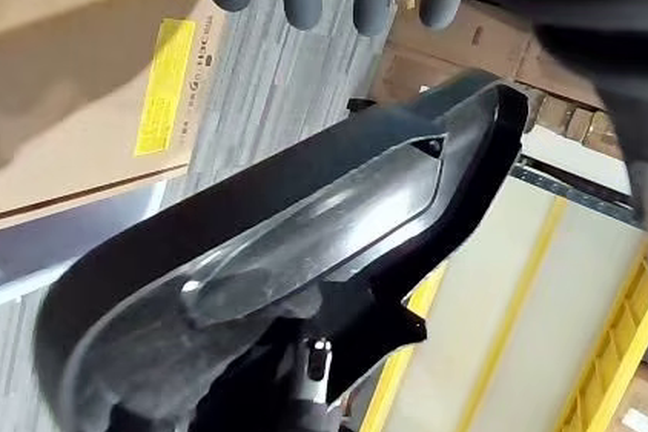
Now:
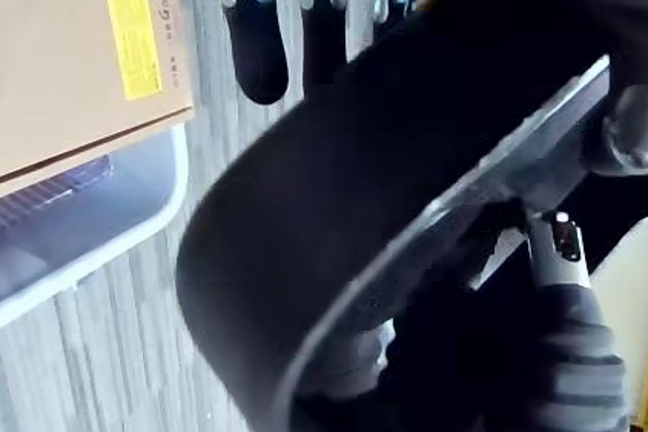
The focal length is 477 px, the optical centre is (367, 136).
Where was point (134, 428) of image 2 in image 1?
[7, 411]
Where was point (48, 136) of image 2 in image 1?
[54, 180]
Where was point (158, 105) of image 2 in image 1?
[158, 161]
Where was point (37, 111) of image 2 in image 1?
[54, 158]
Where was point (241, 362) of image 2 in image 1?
on the gripper
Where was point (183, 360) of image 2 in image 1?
hidden
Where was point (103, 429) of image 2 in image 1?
out of view
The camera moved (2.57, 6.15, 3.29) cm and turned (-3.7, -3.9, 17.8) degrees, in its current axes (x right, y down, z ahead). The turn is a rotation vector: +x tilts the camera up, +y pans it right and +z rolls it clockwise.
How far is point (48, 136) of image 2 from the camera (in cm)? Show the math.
Match in image 1: (54, 180)
Lens distortion: small
Without the rotation = (54, 180) rotated by (3.7, 3.9, -17.8) degrees = (123, 232)
Parallax in y = 232 - 136 = 96 px
Pixels from centre = 232 - 136 = 96 px
Depth = (focal length × move down - pixels from centre × move ahead) / parallax = (477 × 6.15 - 96 × 3.29) / 96 = (2933.55 - 315.84) / 96 = 2617.71 / 96 = 27.3 cm
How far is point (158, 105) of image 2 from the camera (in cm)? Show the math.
Match in image 1: (158, 161)
Lens distortion: small
Without the rotation = (158, 161) rotated by (3.7, 3.9, -17.8) degrees = (208, 186)
Parallax in y = 186 - 105 = 81 px
Pixels from centre = 186 - 136 = 50 px
Depth = (focal length × move down - pixels from centre × move ahead) / parallax = (477 × 6.15 - 50 × 3.29) / 81 = (2933.55 - 164.5) / 81 = 2769.05 / 81 = 34.2 cm
